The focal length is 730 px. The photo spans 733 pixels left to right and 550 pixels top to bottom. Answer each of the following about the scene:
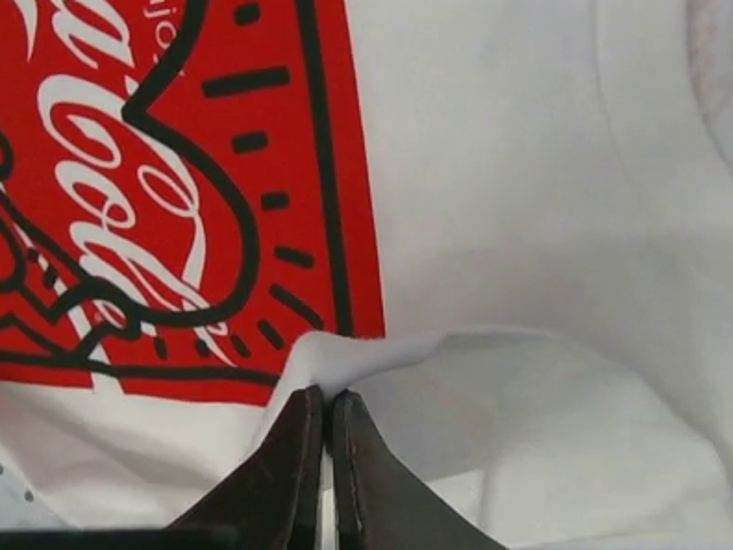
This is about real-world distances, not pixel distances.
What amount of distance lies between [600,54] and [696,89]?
0.027 m

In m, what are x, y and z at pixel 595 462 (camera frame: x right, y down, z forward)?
(0.076, 0.063, 0.244)

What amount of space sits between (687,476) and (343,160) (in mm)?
152

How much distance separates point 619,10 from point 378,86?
0.237ft

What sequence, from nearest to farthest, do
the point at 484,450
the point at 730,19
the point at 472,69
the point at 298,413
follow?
the point at 298,413 < the point at 730,19 < the point at 472,69 < the point at 484,450

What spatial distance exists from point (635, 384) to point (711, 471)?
36 mm

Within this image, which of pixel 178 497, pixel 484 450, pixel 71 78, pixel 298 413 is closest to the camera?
pixel 298 413

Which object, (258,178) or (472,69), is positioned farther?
(258,178)

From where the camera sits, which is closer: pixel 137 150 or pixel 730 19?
pixel 730 19

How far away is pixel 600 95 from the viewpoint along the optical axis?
0.209 m

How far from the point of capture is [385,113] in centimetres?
23.4

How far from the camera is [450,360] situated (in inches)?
9.60

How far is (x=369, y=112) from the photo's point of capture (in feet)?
0.774

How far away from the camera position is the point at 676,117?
0.667 feet

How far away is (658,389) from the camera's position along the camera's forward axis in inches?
9.12

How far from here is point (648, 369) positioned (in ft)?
0.756

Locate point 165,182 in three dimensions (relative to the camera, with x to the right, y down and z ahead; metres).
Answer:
(-0.076, -0.035, 0.276)

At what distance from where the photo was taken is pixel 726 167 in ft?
0.665

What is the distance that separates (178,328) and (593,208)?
171mm

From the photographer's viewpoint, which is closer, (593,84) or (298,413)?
(298,413)

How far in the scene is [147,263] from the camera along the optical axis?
0.294 meters

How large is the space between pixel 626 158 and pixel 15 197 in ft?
0.809

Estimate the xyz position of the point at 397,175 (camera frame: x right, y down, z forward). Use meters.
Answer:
(0.010, -0.032, 0.240)
